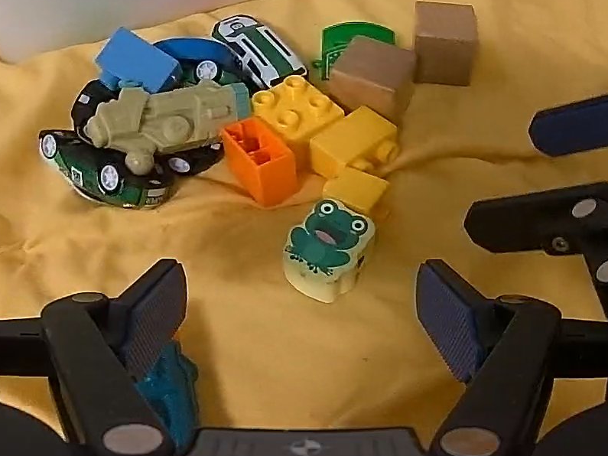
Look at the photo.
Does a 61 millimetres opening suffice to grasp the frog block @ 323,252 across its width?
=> yes
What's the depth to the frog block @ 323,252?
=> 190 millimetres
